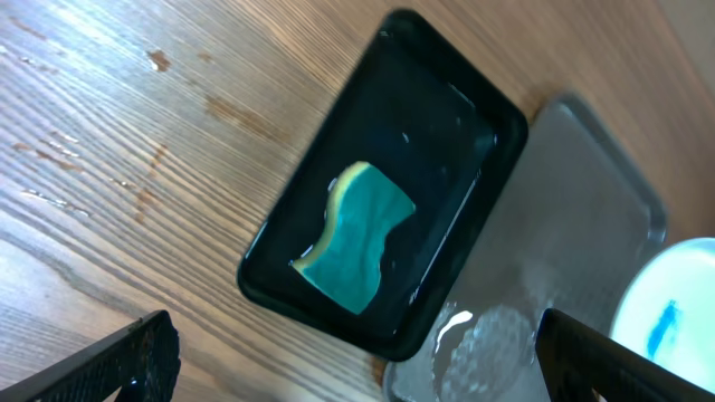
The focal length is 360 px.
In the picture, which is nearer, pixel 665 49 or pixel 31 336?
pixel 31 336

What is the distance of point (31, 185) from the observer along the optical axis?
248 millimetres

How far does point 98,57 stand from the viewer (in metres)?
0.254

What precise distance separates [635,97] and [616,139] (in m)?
0.063

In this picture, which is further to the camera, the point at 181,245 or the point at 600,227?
the point at 600,227

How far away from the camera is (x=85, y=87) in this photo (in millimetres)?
253

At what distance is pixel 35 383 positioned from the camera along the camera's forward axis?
0.061 m

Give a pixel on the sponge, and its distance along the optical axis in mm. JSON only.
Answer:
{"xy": [356, 233], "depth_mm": 315}

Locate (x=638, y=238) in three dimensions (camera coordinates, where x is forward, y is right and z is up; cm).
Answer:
(49.5, 38.7, -5.1)

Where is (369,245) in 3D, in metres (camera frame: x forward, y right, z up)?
(0.320, 0.010, -0.038)

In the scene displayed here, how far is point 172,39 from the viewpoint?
0.887 ft

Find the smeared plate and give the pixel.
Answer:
(676, 318)

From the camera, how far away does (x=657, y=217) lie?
50.4 cm

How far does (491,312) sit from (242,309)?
0.888ft

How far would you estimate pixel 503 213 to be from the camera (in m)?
0.403

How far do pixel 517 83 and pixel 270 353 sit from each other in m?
0.373

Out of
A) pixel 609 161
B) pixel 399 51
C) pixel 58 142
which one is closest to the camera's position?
pixel 58 142

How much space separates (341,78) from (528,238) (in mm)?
280

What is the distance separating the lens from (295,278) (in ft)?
1.057
